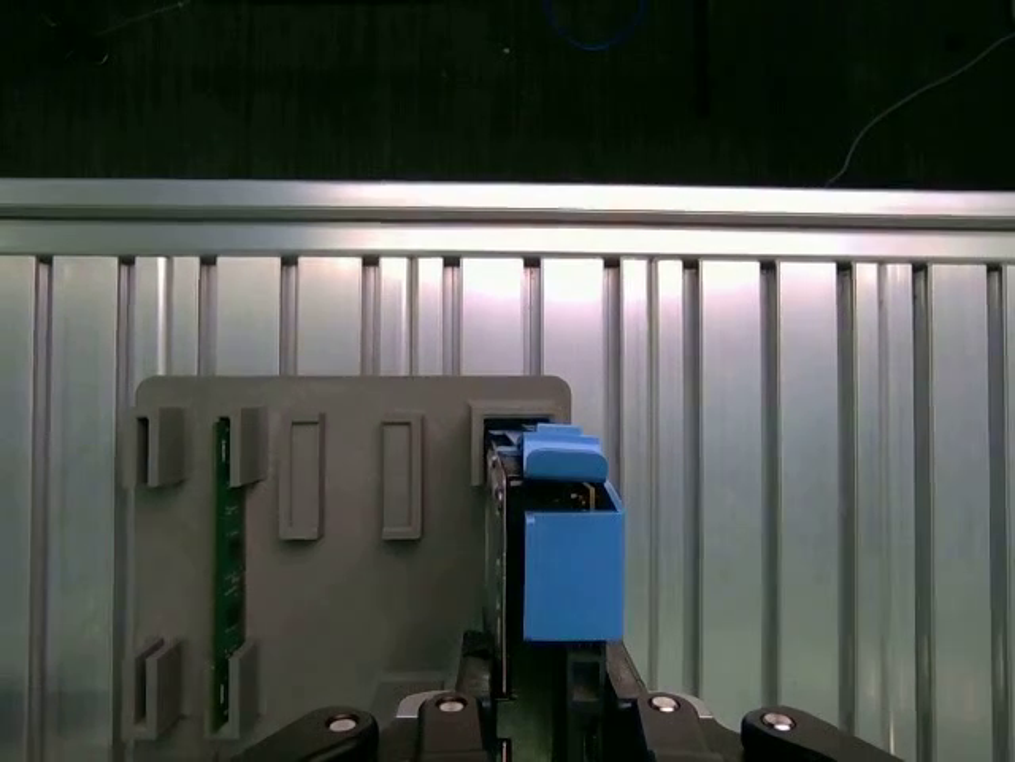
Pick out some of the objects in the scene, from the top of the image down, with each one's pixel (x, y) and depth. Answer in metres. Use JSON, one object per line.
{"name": "gray plastic tray", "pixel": [363, 500], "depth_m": 0.295}
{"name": "green circuit board", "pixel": [229, 629], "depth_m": 0.278}

